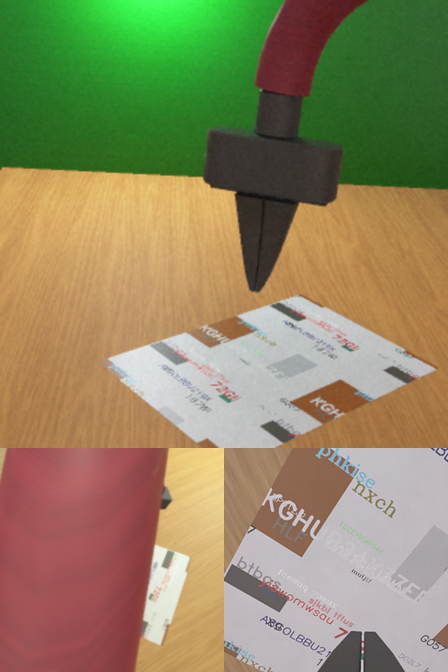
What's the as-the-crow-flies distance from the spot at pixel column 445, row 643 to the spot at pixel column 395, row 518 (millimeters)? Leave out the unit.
114

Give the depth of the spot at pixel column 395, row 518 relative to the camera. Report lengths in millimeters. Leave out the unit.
170

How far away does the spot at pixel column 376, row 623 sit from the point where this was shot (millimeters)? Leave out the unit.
203

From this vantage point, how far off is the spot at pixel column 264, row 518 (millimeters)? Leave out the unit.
182

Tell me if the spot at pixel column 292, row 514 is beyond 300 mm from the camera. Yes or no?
no

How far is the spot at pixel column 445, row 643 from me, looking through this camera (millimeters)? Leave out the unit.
202

